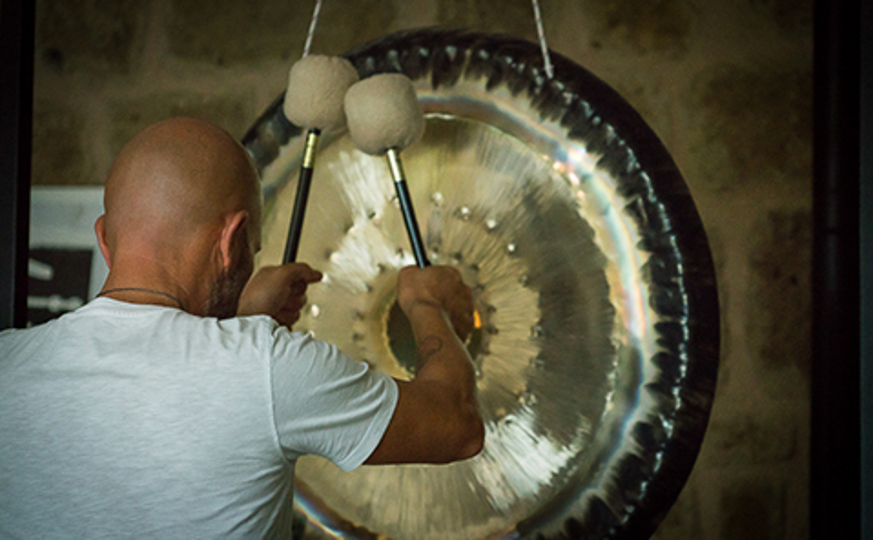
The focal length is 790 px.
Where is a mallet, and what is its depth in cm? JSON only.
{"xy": [318, 117], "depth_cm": 113.9}
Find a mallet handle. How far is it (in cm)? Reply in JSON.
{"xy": [301, 196], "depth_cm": 115.6}
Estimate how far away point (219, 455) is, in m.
0.84
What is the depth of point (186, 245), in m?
0.94
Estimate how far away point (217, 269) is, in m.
0.96
